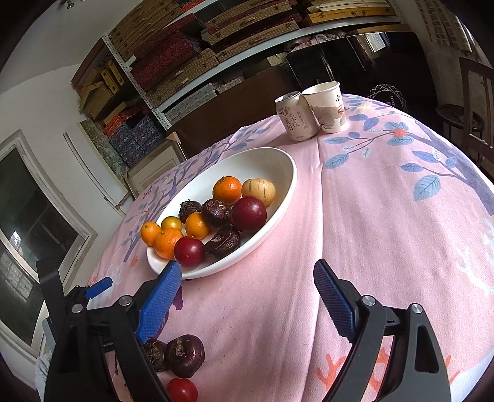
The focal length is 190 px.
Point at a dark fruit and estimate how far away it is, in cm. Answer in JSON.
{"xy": [249, 215], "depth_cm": 19.5}
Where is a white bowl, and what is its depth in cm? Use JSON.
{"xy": [271, 164], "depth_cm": 29.0}
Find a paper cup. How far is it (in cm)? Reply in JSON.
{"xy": [324, 101], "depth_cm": 25.7}
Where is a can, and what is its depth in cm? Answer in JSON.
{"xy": [294, 110], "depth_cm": 30.1}
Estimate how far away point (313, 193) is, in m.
0.223
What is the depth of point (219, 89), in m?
1.030
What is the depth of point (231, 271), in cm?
20.5
